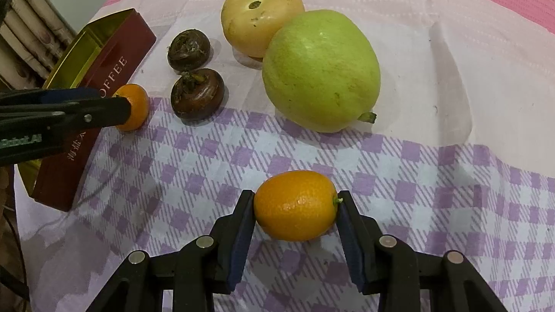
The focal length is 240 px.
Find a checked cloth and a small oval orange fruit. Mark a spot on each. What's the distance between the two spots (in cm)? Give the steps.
Checked cloth: at (430, 190), depth ~ 12.1 cm
Small oval orange fruit: at (295, 211), depth ~ 9.9 cm
Offset in the image plane ~ 8.0 cm
Depth offset = 12.1 - 9.9 = 2.2 cm
Total distance = sqrt(offset in the image plane**2 + depth offset**2) = sqrt(8.0**2 + 2.2**2) = 8.3 cm
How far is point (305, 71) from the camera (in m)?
0.101
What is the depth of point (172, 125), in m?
0.167
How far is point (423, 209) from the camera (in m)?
0.117
